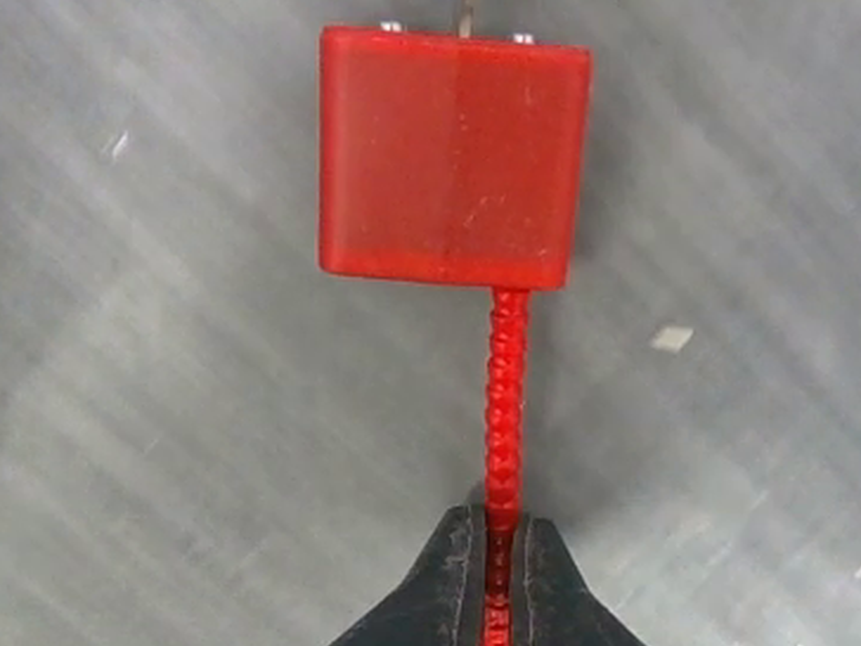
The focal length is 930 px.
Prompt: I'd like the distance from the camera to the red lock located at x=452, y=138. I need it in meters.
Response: The red lock located at x=452, y=138 appears at a camera distance of 0.112 m.

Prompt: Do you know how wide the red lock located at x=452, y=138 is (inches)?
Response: A grasp on the red lock located at x=452, y=138 requires a jaw opening of about 1.3 in.

